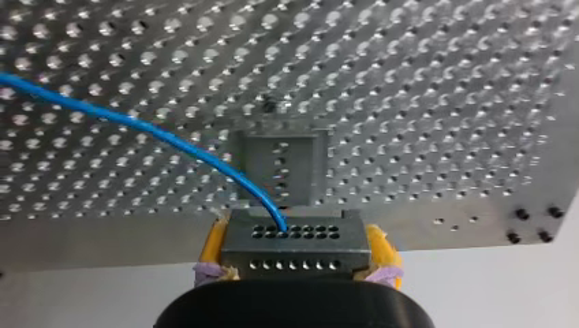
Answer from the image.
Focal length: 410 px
Is the surface at (281,290) nearer to the camera than the connector located at (294,242), or the other way round?
The surface at (281,290)
Which object has the greater depth, the surface at (171,193) or the surface at (393,44)?
The surface at (171,193)
how far the surface at (393,44) from the connector located at (294,242)
A rough figure will do. Write numbers in words.
One hundred ninety-six millimetres
Find the depth of the surface at (245,36). A rough figure will do. Write numbers in words.
Two hundred sixty millimetres
Which is at a greater distance from the camera, the surface at (479,249) or the surface at (223,186)?
The surface at (479,249)
Is the surface at (205,133) less than 700 millimetres out from the lens?
Yes
